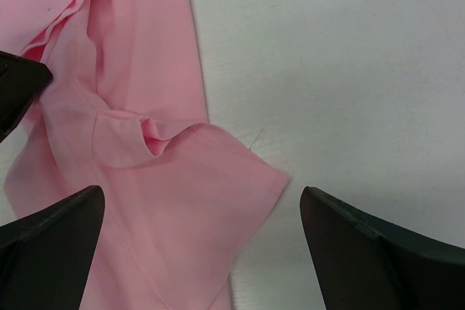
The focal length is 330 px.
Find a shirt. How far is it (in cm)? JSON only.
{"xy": [163, 225], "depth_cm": 25.7}
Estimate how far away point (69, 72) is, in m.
0.259
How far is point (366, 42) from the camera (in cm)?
25.1
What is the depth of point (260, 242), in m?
0.246
